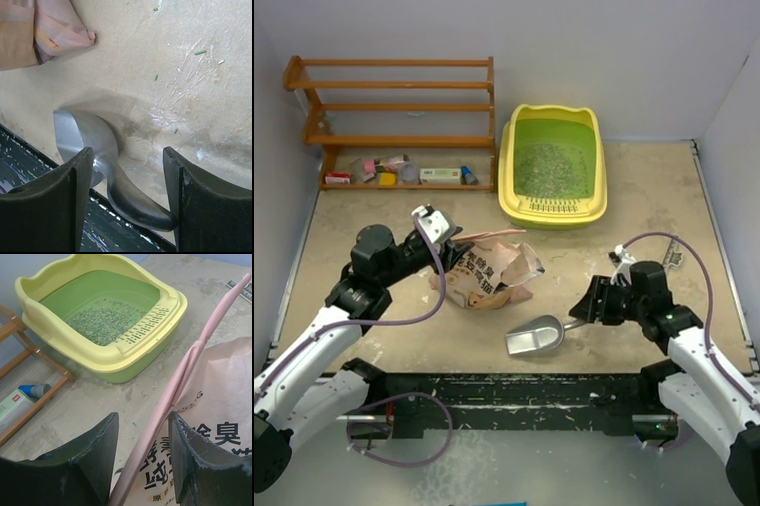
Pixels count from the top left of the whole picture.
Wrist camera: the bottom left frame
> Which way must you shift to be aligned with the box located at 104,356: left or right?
left
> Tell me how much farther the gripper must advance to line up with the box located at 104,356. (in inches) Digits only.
7.7
